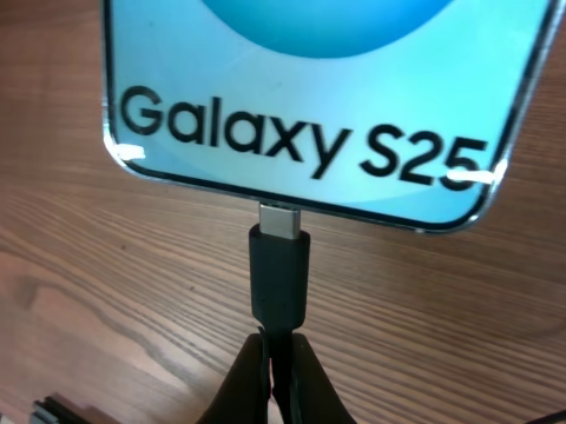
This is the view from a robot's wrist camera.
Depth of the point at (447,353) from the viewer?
about 11.0 inches
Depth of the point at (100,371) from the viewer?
about 16.7 inches
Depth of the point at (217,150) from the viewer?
about 2.4 inches
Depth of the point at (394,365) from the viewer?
about 11.6 inches
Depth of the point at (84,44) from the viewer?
about 19.3 inches
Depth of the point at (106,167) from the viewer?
about 17.6 inches
